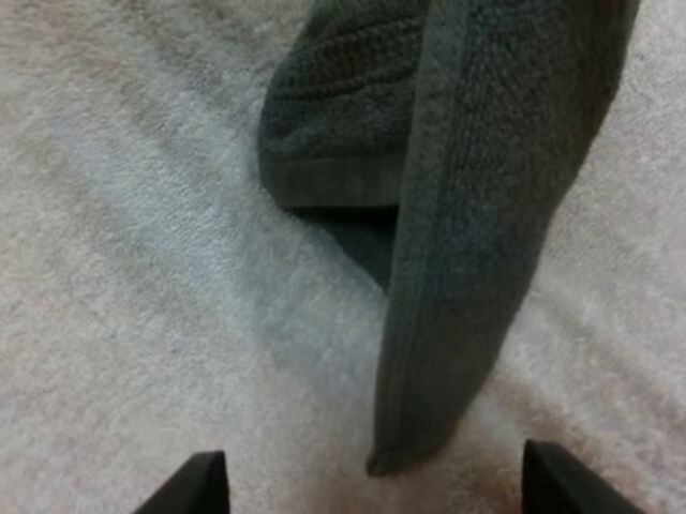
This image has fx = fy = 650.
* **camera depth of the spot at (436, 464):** 244 mm
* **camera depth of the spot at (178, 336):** 260 mm
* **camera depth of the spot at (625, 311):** 263 mm
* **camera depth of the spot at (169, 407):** 251 mm
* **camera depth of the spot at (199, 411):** 250 mm
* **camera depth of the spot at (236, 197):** 279 mm
